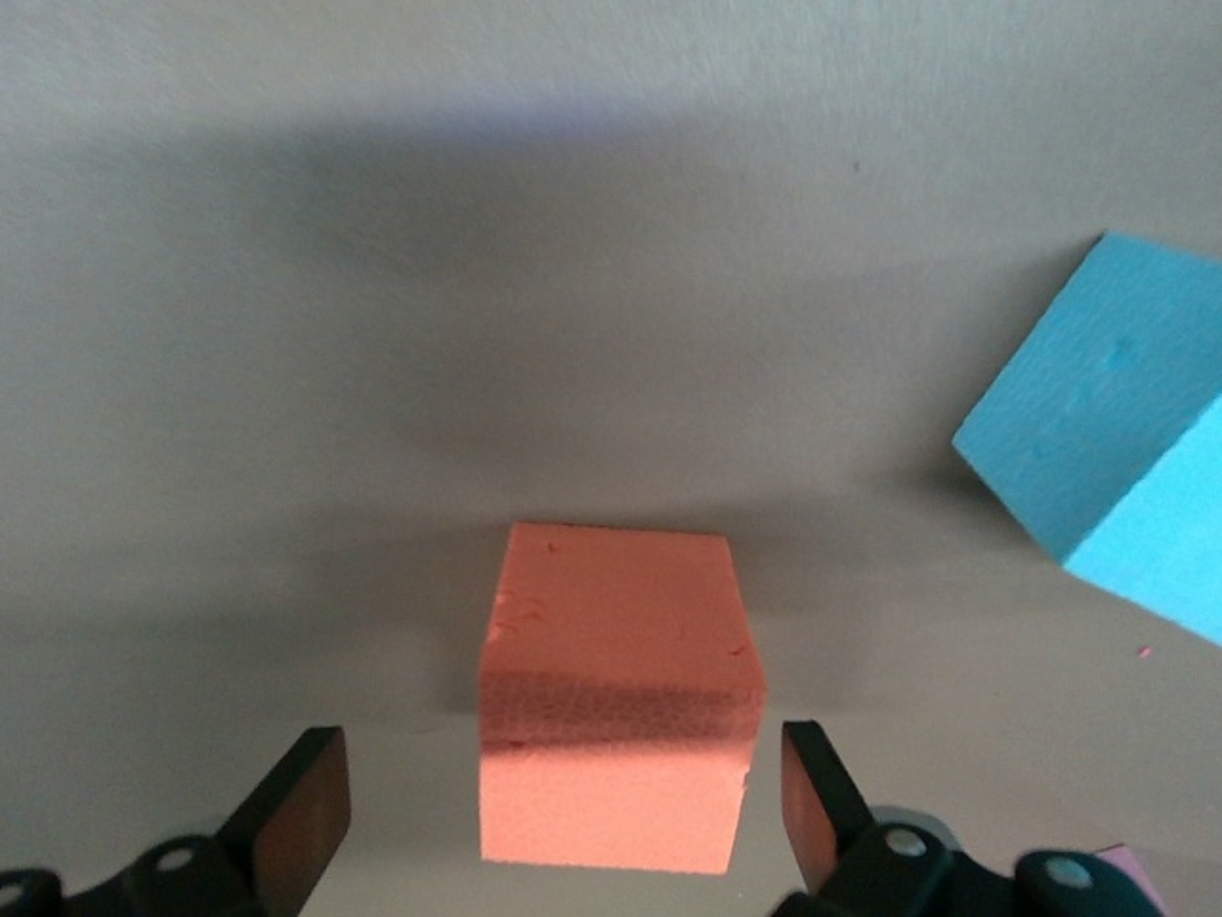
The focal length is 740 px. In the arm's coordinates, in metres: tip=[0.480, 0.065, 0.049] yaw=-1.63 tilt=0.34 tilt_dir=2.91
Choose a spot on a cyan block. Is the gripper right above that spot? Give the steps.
Cyan block: pixel (1093, 434)
Where the gripper would land: (566, 730)
Offset right in the picture ≈ 0.106 m
Offset up in the picture ≈ 0.065 m
Picture right, in the arm's axes = (cos(yaw), sin(yaw)) = (cos(-1.63), sin(-1.63)) = (-0.059, -0.998)
Picture up, in the arm's axes = (-sin(yaw), cos(yaw)) = (0.998, -0.059)
Move = offset right · picture right + offset up · picture up = 0.106 · (-0.059, -0.998) + 0.065 · (0.998, -0.059) = (0.059, -0.110) m
Target = tip + move = (0.480, 0.065) + (0.059, -0.110) = (0.539, -0.045) m
Length of the move = √(0.059² + (-0.110)²) = 0.125 m
Lined up (within 0.02 m)? 0.125 ≥ 0.02, so no
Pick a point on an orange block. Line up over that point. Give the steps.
Orange block: pixel (621, 673)
Where the gripper would land: (566, 730)
Offset right in the picture ≈ 0.013 m
Offset up in the picture ≈ 0.019 m
Picture right, in the arm's axes = (cos(yaw), sin(yaw)) = (cos(-1.63), sin(-1.63)) = (-0.059, -0.998)
Picture up, in the arm's axes = (-sin(yaw), cos(yaw)) = (0.998, -0.059)
Move = offset right · picture right + offset up · picture up = 0.013 · (-0.059, -0.998) + 0.019 · (0.998, -0.059) = (0.018, -0.014) m
Target = tip + move = (0.480, 0.065) + (0.018, -0.014) = (0.498, 0.051) m
Length of the move = √(0.018² + (-0.014)²) = 0.023 m
Already lined up (within 0.02 m)? 0.023 ≥ 0.02, so no
